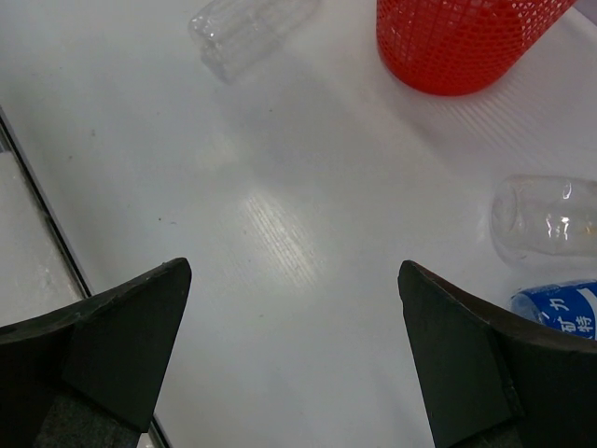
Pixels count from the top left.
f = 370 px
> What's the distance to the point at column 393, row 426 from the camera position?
34.4 cm
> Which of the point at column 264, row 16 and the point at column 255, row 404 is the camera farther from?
the point at column 264, row 16
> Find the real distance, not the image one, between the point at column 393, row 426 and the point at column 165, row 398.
22.3 cm
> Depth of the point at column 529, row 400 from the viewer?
6.2 cm
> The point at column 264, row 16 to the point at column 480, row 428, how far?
53.9 cm
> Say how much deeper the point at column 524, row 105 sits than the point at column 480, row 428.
36.1 cm
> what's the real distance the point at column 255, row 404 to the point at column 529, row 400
33.9 cm
